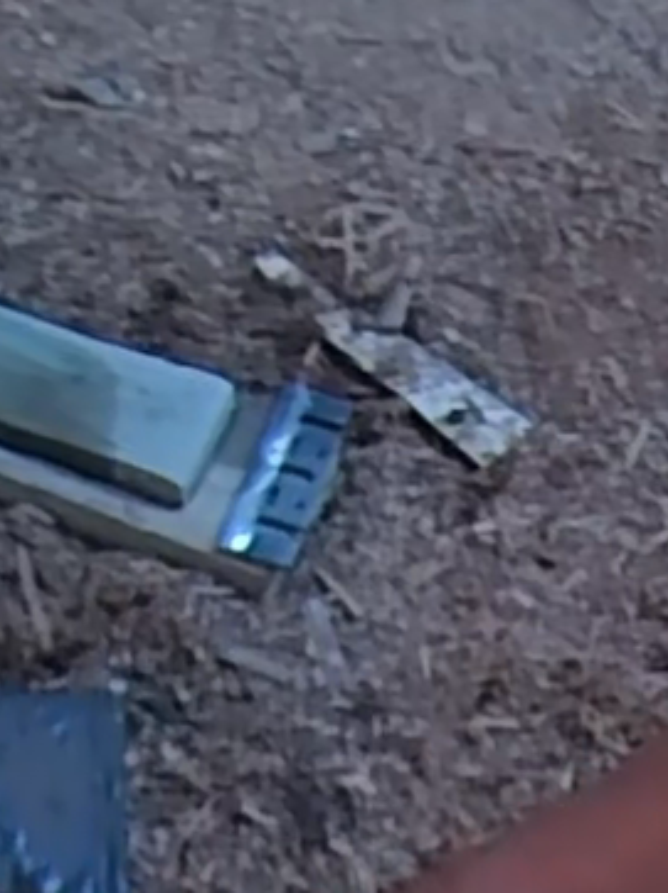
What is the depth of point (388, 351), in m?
0.687
